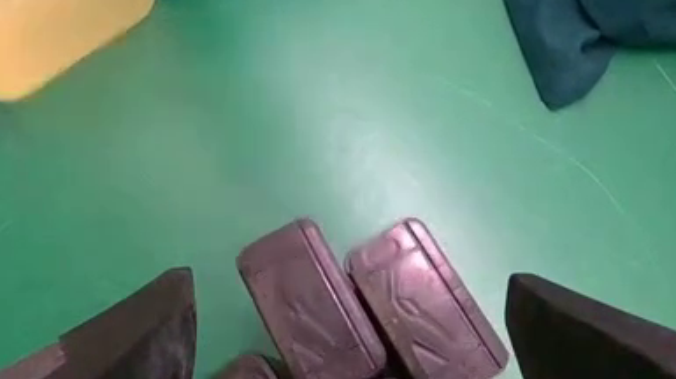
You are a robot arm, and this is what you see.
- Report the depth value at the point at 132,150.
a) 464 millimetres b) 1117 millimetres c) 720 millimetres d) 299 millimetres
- d) 299 millimetres
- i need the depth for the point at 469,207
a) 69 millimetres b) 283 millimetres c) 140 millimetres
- b) 283 millimetres
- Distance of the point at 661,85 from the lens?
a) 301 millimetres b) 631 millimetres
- a) 301 millimetres
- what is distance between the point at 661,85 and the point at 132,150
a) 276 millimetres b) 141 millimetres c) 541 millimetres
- a) 276 millimetres
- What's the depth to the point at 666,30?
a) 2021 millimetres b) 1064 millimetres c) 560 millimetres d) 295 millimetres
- d) 295 millimetres
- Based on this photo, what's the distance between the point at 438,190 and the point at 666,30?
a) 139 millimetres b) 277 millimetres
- a) 139 millimetres
